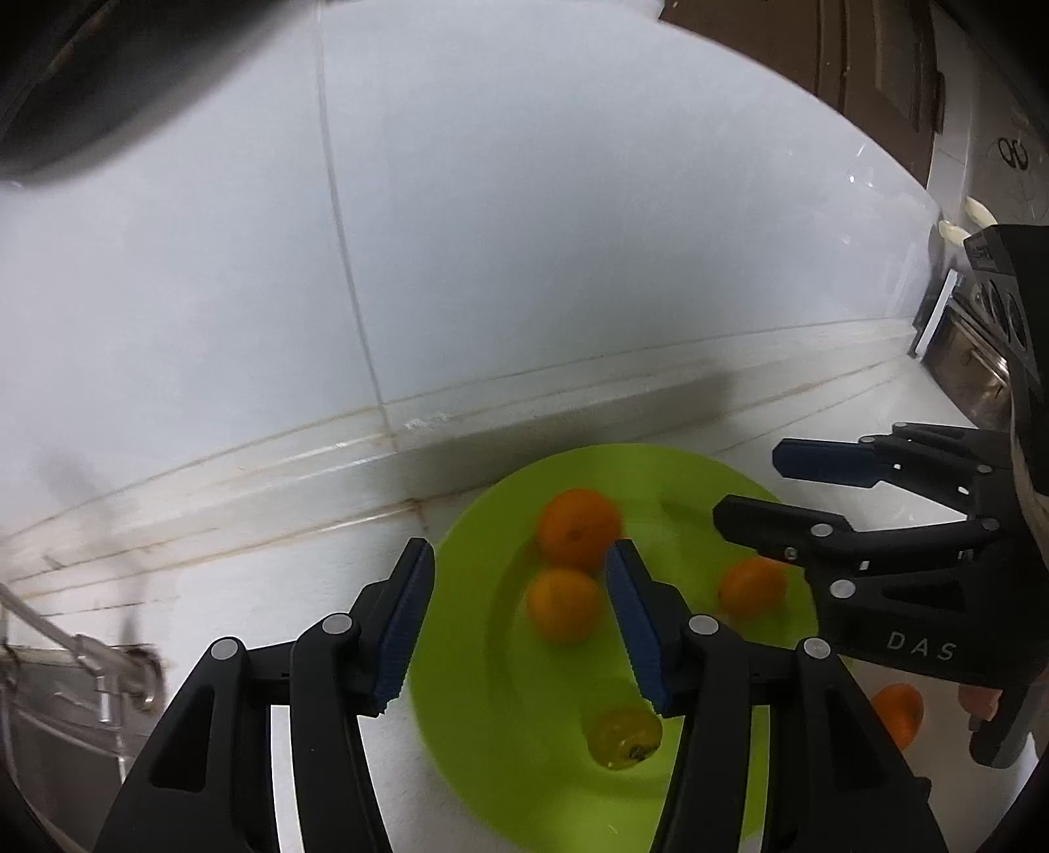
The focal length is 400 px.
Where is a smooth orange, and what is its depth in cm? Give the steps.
Location: (581, 522)
Edges: (539, 520), (620, 536)
Size in pixels = √((620 - 539)² + (536 - 520)²) = 83 px
Real size ≈ 3.8 cm
Depth = focal length × real size / size in pixels = 400 × 3.8 / 83 = 18.3 cm
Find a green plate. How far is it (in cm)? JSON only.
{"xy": [504, 703], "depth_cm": 14.1}
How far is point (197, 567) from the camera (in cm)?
18.4
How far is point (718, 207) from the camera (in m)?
0.167
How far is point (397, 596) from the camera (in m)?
0.090
